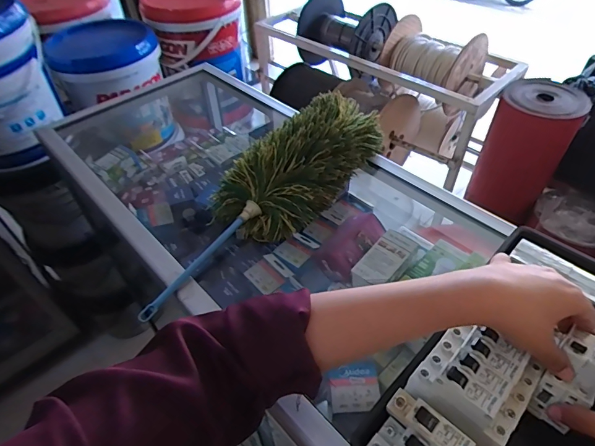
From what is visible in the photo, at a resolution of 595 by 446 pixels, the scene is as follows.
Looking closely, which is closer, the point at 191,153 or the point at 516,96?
the point at 191,153

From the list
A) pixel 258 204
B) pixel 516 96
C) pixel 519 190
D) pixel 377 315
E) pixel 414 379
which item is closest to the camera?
pixel 377 315

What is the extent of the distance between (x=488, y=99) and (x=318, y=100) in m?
0.793

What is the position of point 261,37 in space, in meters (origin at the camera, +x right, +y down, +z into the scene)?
(-0.157, -0.805, 1.684)

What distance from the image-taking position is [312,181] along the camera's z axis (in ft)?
1.759

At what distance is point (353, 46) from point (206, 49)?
22.31 inches

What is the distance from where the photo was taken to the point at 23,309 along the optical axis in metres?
1.399

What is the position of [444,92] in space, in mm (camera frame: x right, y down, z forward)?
(449, -398, 1188)

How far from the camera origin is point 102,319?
1470 millimetres

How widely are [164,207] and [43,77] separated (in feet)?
1.373

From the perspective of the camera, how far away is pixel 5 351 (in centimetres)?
142.5

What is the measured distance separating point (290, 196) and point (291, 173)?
32mm

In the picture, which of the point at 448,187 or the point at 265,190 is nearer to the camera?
the point at 265,190

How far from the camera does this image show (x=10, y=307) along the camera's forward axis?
54.08 inches

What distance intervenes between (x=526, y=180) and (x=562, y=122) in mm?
217

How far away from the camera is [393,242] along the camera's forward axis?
0.595 metres

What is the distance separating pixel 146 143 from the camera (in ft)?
3.876

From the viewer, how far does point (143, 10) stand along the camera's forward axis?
1064mm

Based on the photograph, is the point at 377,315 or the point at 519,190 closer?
the point at 377,315

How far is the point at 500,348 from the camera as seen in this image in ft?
1.018

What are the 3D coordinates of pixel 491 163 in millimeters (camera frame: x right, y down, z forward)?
(674, -207, 1352)

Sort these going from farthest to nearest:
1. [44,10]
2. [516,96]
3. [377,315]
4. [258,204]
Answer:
[516,96]
[44,10]
[258,204]
[377,315]

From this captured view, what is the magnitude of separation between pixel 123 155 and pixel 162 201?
141 mm
